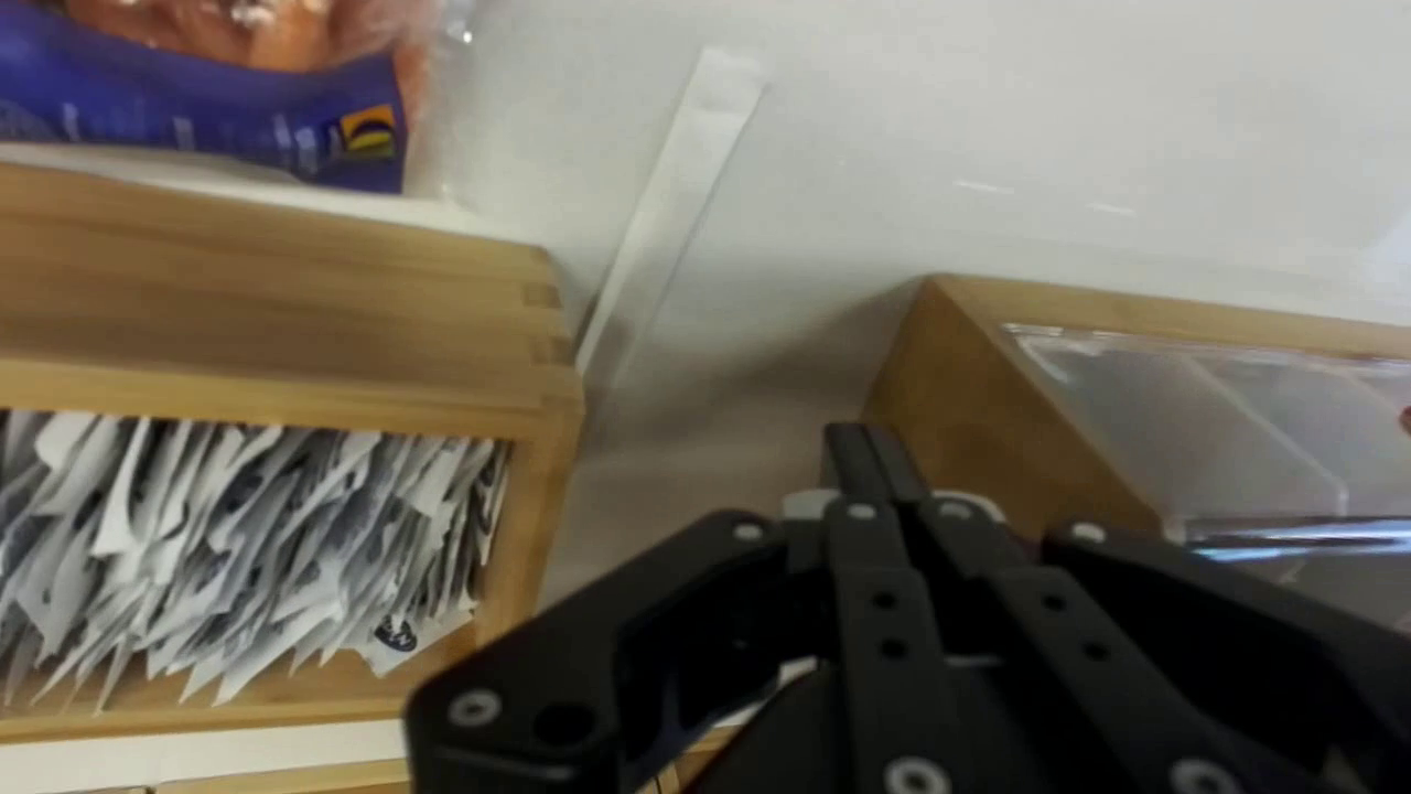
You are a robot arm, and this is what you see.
The true width of the thin flat strip at (670, 216) is 1.5 centimetres.
Lengthwise, the thin flat strip at (670, 216) comes in at around 8.9 centimetres.
